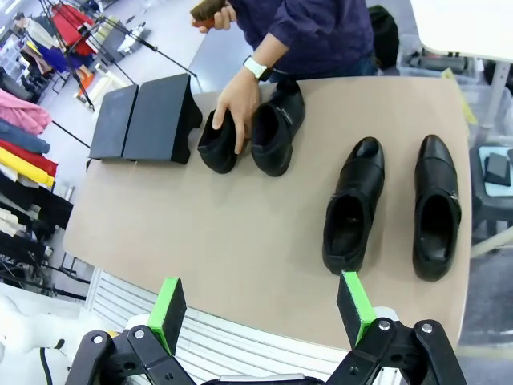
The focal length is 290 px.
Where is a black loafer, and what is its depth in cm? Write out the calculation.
Position in the image: (278, 118)
Edge pixels: (253, 119), (296, 132)
Apparent size = sqrt((296 - 253)**2 + (132 - 119)**2) = 45 px
Real size ~ 9.8 cm
Distance = focal length * real size / apparent size = 290 * 9.8 / 45 = 63.2 cm
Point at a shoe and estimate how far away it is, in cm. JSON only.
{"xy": [351, 206], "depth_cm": 47.9}
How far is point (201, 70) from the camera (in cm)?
257.3
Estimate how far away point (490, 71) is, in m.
1.279
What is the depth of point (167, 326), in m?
0.102
